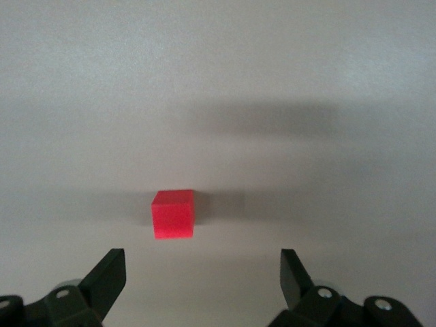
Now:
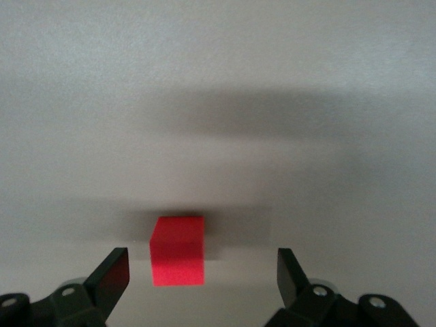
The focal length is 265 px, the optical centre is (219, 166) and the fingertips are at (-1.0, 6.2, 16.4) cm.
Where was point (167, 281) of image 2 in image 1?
[166, 234]
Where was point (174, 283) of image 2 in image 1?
[172, 236]
